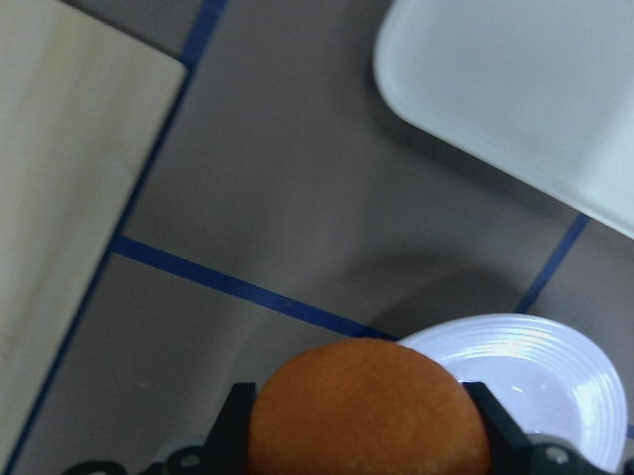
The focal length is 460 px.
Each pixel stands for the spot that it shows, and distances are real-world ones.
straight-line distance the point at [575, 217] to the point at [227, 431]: 245 mm.
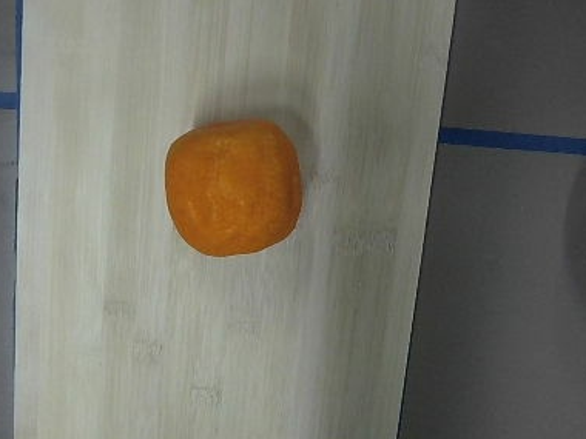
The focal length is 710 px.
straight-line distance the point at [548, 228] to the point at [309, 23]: 193 mm.
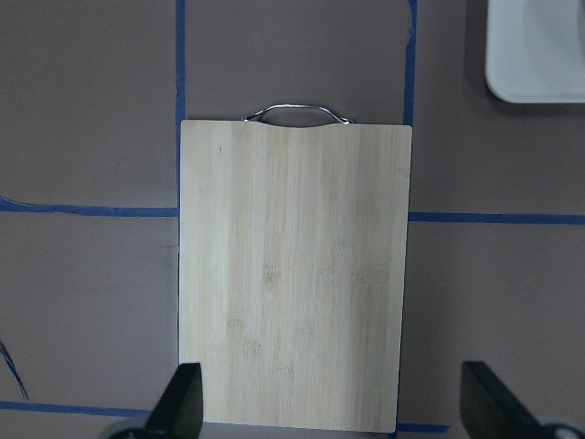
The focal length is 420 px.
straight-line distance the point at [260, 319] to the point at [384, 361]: 142 mm.
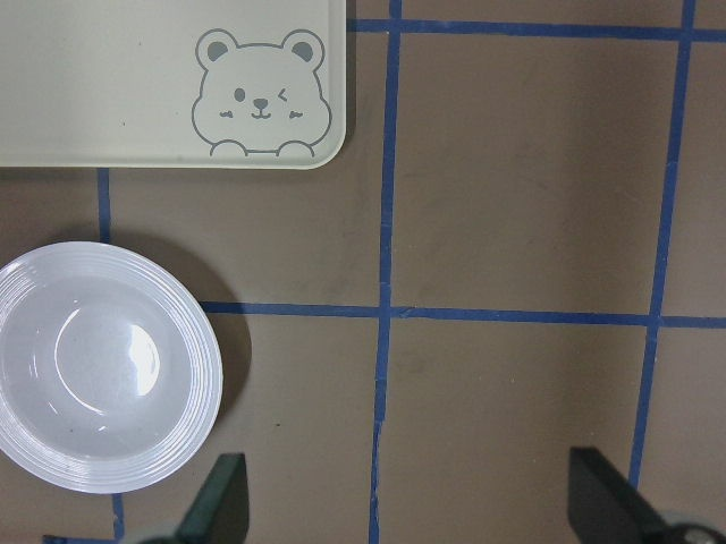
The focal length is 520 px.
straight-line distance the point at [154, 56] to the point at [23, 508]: 445 mm.
